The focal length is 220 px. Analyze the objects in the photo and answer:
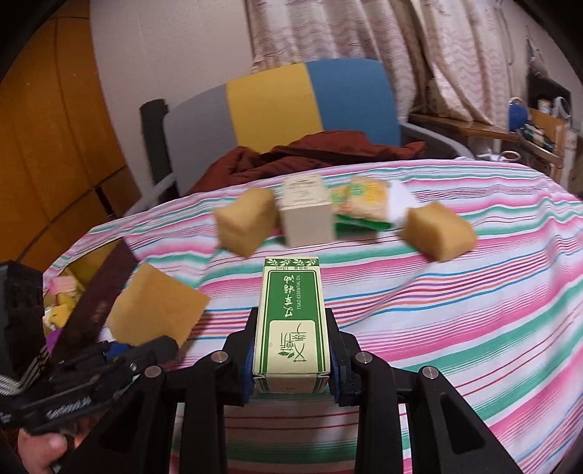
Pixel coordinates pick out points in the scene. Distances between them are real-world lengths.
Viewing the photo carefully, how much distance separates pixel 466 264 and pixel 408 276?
6.8 cm

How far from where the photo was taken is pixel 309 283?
0.377 feet

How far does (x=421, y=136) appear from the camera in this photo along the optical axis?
0.68 metres

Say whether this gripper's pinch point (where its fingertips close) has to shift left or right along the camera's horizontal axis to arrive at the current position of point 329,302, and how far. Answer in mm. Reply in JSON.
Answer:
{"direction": "right", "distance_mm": 32}

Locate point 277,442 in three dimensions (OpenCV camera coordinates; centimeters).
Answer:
(-0.7, 11.2, 9.9)

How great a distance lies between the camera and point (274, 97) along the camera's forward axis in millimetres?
794

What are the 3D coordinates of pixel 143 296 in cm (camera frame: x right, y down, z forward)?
(-10.3, 2.9, 13.2)

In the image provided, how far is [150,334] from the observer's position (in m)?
0.13

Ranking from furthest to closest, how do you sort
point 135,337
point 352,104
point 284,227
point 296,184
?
point 352,104 > point 296,184 > point 284,227 > point 135,337

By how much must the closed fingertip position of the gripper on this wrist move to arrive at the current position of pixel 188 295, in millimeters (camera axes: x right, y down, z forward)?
(-75, -7, 22)

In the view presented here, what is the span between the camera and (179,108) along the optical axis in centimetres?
83.9

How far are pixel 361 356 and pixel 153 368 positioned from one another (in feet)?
0.27

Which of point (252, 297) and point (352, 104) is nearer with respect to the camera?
point (252, 297)

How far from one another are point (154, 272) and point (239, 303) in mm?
84

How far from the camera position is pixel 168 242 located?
328mm

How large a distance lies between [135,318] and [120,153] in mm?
1573

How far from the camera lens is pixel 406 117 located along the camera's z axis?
3.015ft

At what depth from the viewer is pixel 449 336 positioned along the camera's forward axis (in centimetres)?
12.5

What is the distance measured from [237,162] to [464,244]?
604mm

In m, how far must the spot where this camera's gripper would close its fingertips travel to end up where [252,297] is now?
0.08

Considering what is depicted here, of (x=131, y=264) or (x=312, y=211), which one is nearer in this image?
(x=312, y=211)

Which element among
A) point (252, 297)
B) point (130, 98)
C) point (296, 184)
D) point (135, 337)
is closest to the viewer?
point (135, 337)

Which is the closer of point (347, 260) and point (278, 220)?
point (347, 260)

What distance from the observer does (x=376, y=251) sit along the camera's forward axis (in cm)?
21.8

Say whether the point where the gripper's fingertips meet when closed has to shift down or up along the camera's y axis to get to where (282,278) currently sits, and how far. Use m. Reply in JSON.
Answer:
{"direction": "up", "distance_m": 0.024}

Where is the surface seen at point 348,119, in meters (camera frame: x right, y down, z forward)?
(0.252, -0.586, 0.822)

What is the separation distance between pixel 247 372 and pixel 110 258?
1.002 ft
